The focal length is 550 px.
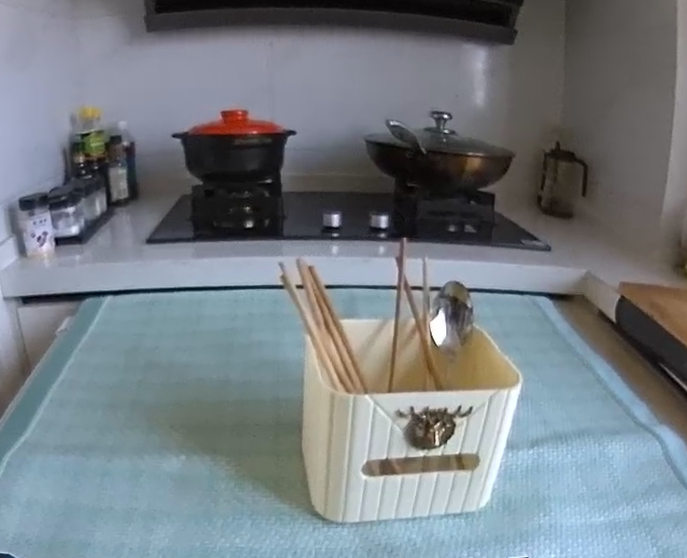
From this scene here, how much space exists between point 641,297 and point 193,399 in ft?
2.237

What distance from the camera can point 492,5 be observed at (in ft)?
3.962

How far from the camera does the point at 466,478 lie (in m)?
0.420

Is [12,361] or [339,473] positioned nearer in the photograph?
[339,473]

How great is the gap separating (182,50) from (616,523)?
1327 mm

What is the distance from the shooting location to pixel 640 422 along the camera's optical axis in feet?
1.937

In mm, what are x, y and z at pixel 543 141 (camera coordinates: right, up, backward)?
(561, 403, -1447)

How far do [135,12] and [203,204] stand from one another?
0.610 meters

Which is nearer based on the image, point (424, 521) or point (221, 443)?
point (424, 521)

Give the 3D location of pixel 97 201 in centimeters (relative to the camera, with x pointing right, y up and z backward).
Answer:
(-50.8, 18.4, -108.5)

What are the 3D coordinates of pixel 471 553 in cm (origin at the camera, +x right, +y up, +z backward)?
(10.7, -20.7, -38.5)

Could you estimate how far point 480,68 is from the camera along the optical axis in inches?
54.09

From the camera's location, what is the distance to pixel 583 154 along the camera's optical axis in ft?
4.356

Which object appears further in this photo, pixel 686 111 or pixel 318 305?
pixel 686 111

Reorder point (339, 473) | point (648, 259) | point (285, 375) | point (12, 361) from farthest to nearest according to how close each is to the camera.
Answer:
point (648, 259), point (12, 361), point (285, 375), point (339, 473)

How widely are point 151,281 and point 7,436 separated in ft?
1.322

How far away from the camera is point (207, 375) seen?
0.628 meters

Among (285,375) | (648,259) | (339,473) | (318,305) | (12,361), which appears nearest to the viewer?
(339,473)

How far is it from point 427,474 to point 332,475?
77mm

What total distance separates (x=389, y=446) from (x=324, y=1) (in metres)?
1.123

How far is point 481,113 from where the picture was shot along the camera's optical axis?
4.641 feet

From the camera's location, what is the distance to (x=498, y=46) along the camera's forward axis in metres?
1.357

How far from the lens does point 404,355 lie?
0.503 meters
